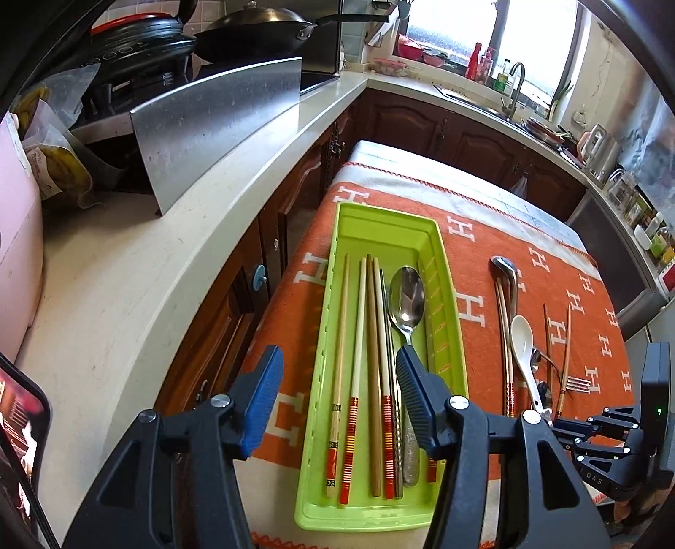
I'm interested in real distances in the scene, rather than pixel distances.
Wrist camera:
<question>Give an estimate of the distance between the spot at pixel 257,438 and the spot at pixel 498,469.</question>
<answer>23.6 cm</answer>
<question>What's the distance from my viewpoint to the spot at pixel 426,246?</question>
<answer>29.1 cm</answer>
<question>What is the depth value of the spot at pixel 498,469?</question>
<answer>16.4 cm</answer>
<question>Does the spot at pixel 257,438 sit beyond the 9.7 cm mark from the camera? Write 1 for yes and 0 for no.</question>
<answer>0</answer>
